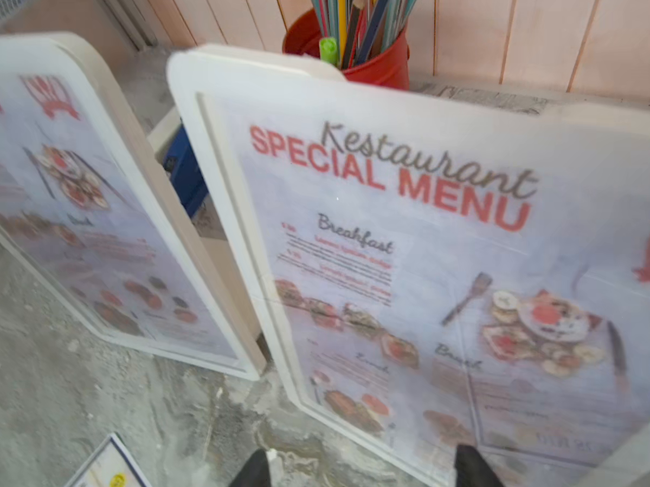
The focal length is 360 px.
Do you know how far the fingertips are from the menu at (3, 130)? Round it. ~0.21 metres
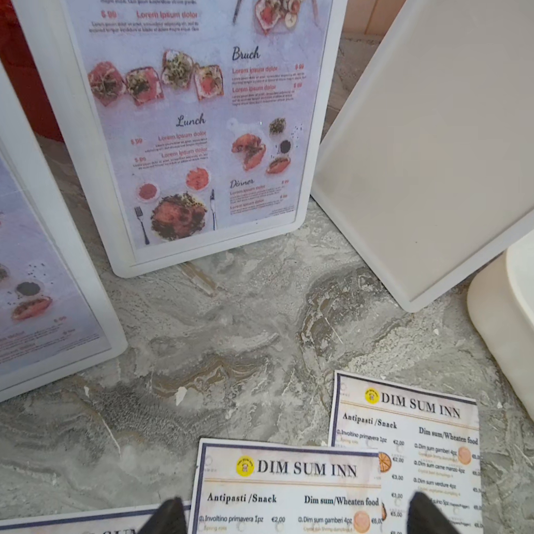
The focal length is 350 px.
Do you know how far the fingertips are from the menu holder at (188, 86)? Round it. ~0.20 metres
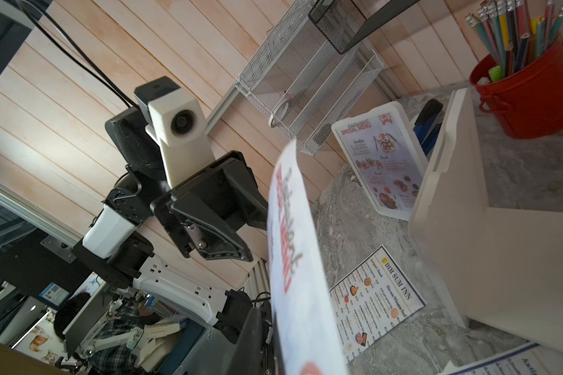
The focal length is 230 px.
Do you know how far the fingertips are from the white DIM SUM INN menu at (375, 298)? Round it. ~0.39 metres
